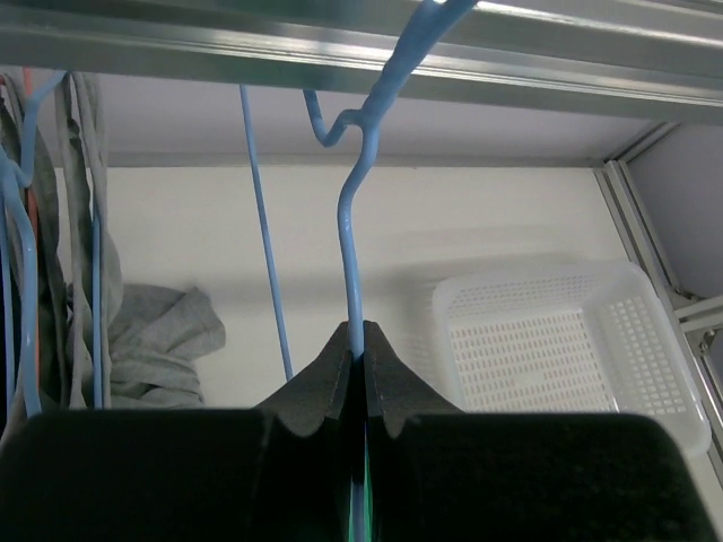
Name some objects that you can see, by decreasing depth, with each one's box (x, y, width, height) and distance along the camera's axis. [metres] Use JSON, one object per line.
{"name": "white plastic basket", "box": [433, 262, 278, 194], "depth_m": 0.682}
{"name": "gray cloth", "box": [108, 285, 117, 124], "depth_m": 0.494}
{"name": "gray hanging garment", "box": [56, 73, 169, 335], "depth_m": 0.491}

